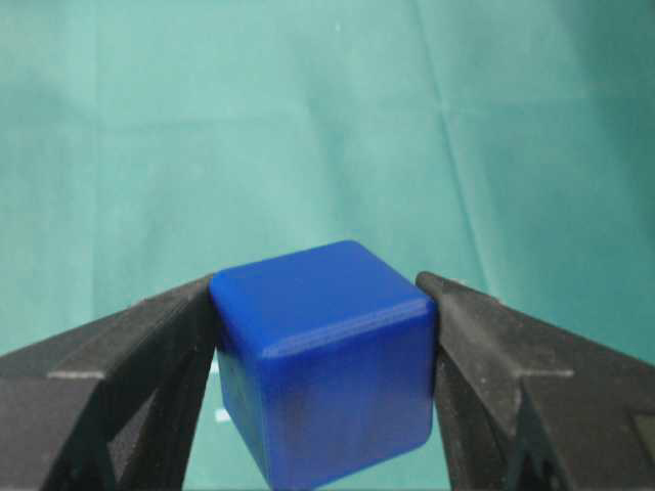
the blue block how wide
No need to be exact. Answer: 5 cm
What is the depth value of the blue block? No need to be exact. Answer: 12 cm
